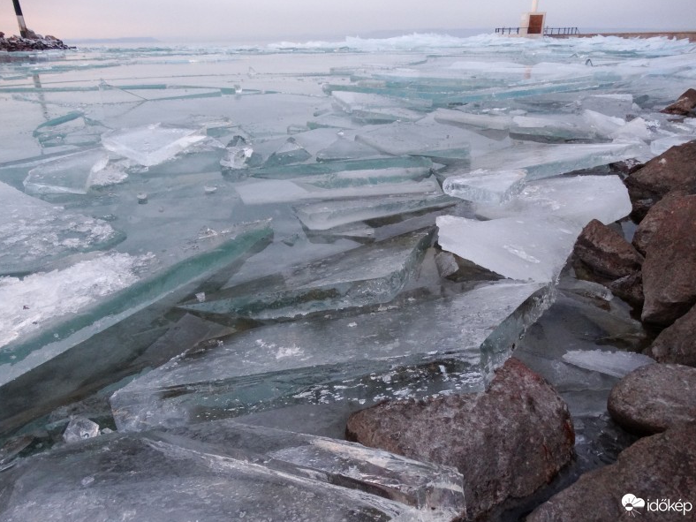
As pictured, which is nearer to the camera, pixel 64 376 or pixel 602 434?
pixel 602 434

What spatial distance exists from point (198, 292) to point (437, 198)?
3.64 ft

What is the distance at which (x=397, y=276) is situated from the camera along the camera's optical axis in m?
1.41

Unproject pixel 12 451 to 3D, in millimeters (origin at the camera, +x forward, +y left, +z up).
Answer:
(979, 696, -396)

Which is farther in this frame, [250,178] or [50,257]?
[250,178]

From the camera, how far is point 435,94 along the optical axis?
4591 mm

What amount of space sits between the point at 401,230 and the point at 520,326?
2.68ft

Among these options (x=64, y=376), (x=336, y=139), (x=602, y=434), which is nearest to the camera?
(x=602, y=434)

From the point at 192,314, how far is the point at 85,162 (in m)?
1.54

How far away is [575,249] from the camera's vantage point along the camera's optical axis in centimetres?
171

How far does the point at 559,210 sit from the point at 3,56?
45.3ft

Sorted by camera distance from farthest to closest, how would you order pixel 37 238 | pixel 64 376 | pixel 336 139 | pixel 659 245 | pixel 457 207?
pixel 336 139
pixel 457 207
pixel 37 238
pixel 659 245
pixel 64 376

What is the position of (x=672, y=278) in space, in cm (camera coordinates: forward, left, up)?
(131, -90, -5)

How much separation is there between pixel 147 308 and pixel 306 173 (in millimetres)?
1173

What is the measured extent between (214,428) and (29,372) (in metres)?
0.59

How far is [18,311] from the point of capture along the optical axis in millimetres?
1201

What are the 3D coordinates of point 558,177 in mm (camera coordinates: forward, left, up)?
(2341, -1050, 414)

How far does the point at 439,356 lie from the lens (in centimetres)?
104

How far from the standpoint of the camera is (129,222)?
6.22ft

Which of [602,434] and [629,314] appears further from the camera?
[629,314]

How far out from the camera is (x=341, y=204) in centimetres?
201

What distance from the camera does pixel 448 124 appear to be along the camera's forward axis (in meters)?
3.48

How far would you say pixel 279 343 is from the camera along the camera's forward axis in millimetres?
1175
